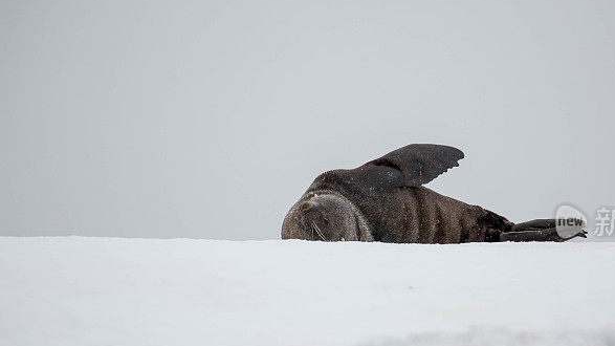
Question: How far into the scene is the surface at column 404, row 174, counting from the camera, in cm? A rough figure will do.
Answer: About 425 cm.

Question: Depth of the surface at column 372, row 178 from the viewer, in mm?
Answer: About 4204 mm.

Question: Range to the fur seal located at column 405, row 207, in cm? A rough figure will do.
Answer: About 426 cm.

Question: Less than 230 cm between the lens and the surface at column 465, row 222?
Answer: No.

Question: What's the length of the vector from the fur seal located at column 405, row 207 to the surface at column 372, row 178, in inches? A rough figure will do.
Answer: About 8 in.

